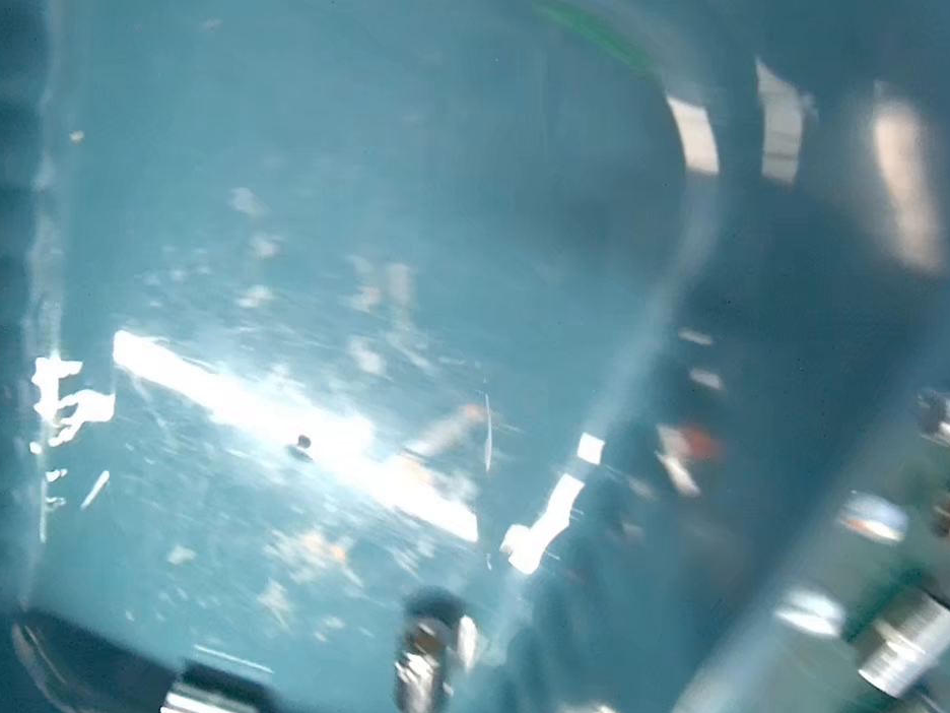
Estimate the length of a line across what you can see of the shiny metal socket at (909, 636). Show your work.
Physical size ≈ 2.6 cm
Endpoints: (868, 682), (942, 601)
Size in pixels = √((942 - 868)² + (682 - 601)²) = 110 px
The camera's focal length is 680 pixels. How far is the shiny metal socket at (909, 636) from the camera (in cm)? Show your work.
Distance from the camera = focal length · physical size / size in pixels = 680 · 2.6 / 110 = 16.1 cm
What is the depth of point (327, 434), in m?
0.17
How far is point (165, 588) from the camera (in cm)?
19.3
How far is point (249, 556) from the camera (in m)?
0.18
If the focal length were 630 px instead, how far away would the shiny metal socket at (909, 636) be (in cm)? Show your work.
Distance from the camera = focal length · physical size / size in pixels = 630 · 2.6 / 110 = 14.9 cm
